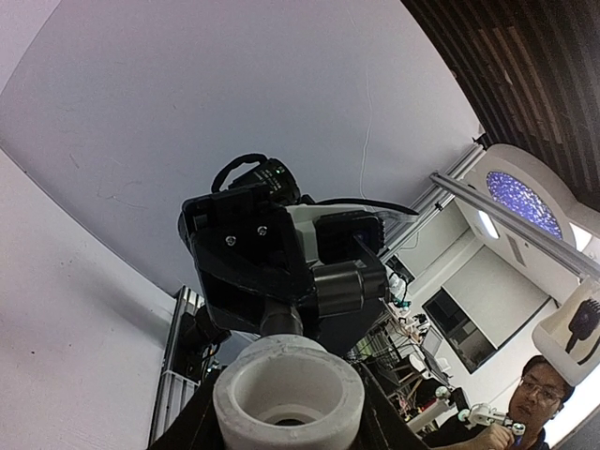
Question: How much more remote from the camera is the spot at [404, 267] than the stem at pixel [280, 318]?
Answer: 18.4 feet.

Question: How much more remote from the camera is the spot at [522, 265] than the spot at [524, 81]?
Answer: 8.5 feet.

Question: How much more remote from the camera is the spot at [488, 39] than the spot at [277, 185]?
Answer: 4.5 feet.

